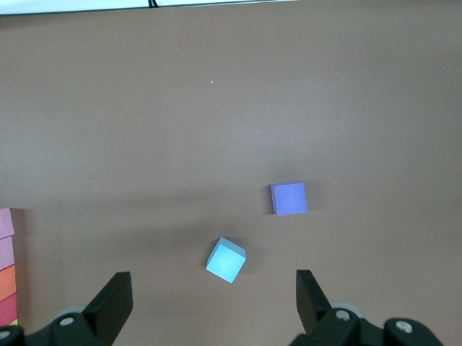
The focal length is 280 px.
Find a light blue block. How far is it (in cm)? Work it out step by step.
Pixel: (227, 259)
Edges: (217, 275), (235, 244)
Apparent size = sqrt((235 - 217)**2 + (275 - 244)**2) = 36 px
Actual size ~ 7.0 cm
Distance = focal length * actual size / apparent size = 280 * 7.0 / 36 = 54.4 cm
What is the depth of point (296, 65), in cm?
59.7
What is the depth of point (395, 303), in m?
0.62
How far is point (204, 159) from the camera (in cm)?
60.6
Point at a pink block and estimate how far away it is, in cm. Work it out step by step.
Pixel: (7, 231)
Edges: (6, 208), (6, 236)
Apparent size = 236 - 208 = 28 px
Actual size ~ 6.1 cm
Distance = focal length * actual size / apparent size = 280 * 6.1 / 28 = 61.0 cm
